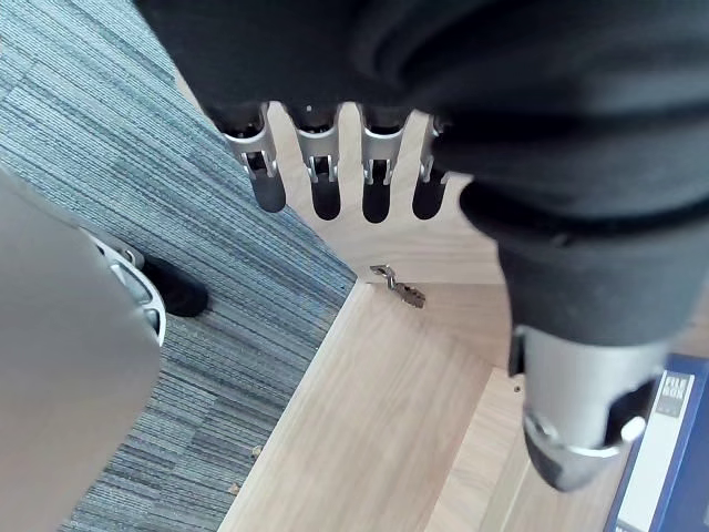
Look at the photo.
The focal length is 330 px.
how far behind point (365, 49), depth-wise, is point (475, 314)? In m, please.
0.406
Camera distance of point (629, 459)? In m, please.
0.272
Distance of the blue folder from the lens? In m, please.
0.262
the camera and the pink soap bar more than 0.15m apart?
pink soap bar not found
